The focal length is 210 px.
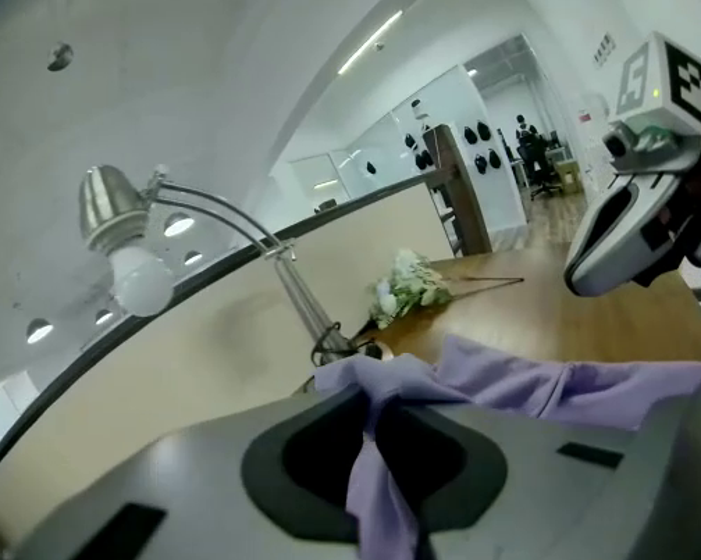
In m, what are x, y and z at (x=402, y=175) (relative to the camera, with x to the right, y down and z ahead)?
(0.870, -1.784, 3.287)

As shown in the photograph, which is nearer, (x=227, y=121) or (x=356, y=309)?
(x=356, y=309)

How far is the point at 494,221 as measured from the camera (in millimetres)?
2613

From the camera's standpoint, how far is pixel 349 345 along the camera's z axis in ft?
1.002

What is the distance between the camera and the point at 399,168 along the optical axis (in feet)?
10.706

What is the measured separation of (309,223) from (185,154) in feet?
12.126

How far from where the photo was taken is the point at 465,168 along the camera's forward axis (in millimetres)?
1118

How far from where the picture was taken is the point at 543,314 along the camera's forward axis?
240 millimetres

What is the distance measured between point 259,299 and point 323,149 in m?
3.981

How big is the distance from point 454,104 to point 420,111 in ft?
6.893

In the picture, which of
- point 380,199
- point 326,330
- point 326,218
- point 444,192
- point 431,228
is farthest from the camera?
point 444,192

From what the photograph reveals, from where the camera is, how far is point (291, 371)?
374mm

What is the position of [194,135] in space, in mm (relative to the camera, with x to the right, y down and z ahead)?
(-2284, -2085, 2308)

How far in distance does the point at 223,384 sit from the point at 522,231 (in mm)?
3167

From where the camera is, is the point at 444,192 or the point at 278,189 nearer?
the point at 444,192

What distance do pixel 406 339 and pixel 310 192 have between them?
3.473m

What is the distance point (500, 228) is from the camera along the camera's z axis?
102.59 inches

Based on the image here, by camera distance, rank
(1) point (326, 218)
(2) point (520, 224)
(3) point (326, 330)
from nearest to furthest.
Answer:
1. (3) point (326, 330)
2. (1) point (326, 218)
3. (2) point (520, 224)

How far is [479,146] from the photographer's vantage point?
7.345ft

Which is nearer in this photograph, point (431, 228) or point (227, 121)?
point (431, 228)

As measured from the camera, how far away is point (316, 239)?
0.435 meters

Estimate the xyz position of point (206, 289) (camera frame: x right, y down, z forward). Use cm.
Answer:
(-23.8, 1.5, 31.2)

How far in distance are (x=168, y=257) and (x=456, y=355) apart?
5264 millimetres
